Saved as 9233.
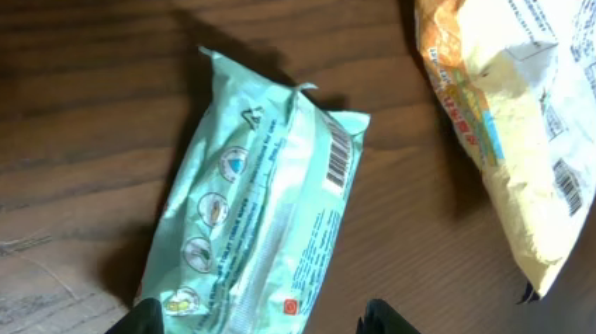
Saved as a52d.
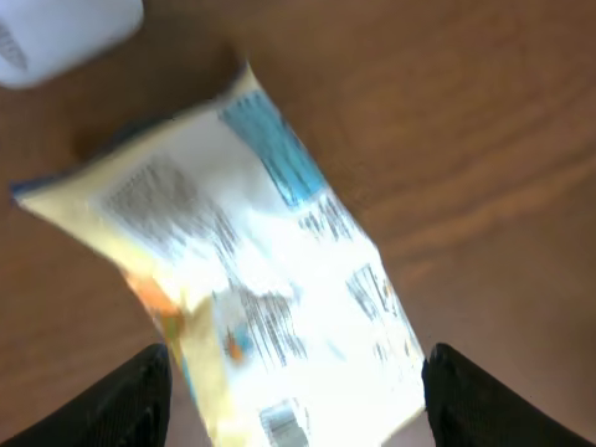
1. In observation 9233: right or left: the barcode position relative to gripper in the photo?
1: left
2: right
2
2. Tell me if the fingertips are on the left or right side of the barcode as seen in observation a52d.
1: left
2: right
2
